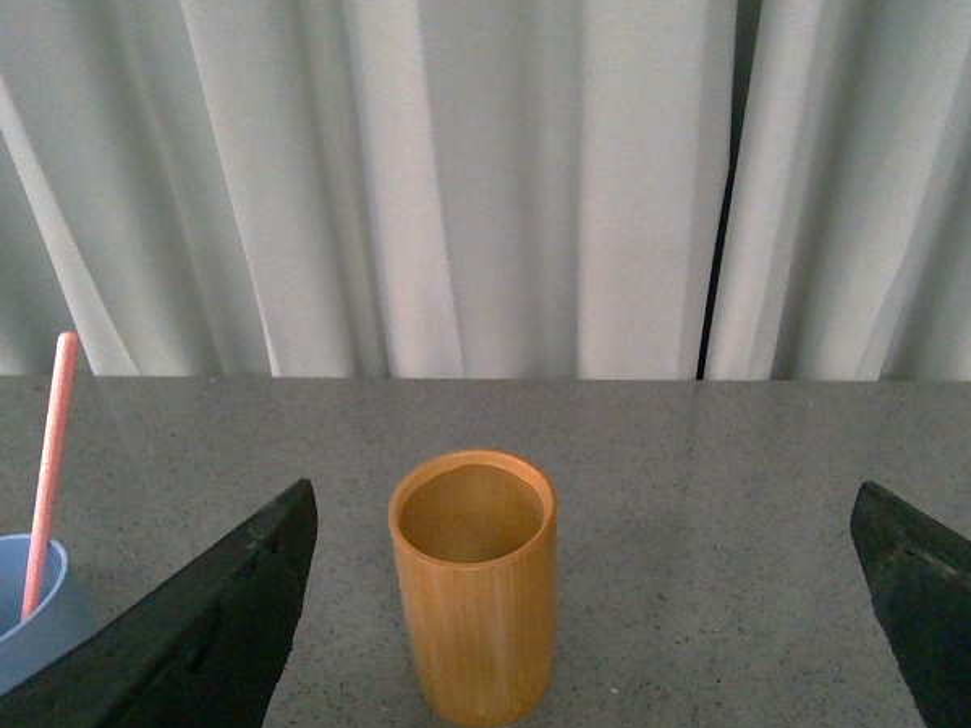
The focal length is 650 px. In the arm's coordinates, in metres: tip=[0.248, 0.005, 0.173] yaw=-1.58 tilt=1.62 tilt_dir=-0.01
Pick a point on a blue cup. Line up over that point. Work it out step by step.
Blue cup: at (36, 644)
Going straight down, the gripper lands: below the image
Error right in the image ≈ -0.235 m
Error up in the image ≈ 0.119 m
Image right, in the arm's axes = (cos(yaw), sin(yaw)) = (cos(-1.58), sin(-1.58)) = (-0.009, -1.000)
Image up, in the arm's axes = (-sin(yaw), cos(yaw)) = (1.000, -0.009)
Move = error right × image right + error up × image up = -0.235 × (-0.009, -1.000) + 0.119 × (1.000, -0.009) = (0.121, 0.234) m
Goal = tip + move = (0.248, 0.005) + (0.121, 0.234) = (0.369, 0.239) m
Distance to move = √(0.121² + 0.234²) = 0.263 m
Lined up to begin with (within 0.02 m)? 0.263 ≥ 0.02, so no
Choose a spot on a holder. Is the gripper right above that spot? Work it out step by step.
Holder: at (473, 588)
Going straight down, the gripper lands: below the image
Error right in the image ≈ -0.033 m
Error up in the image ≈ 0.125 m
Image right, in the arm's axes = (cos(yaw), sin(yaw)) = (cos(-1.58), sin(-1.58)) = (-0.009, -1.000)
Image up, in the arm's axes = (-sin(yaw), cos(yaw)) = (1.000, -0.009)
Move = error right × image right + error up × image up = -0.033 × (-0.009, -1.000) + 0.125 × (1.000, -0.009) = (0.125, 0.032) m
Goal = tip + move = (0.248, 0.005) + (0.125, 0.032) = (0.373, 0.037) m
Distance to move = √(0.125² + 0.032²) = 0.129 m
Lined up (within 0.02 m)? 0.129 ≥ 0.02, so no
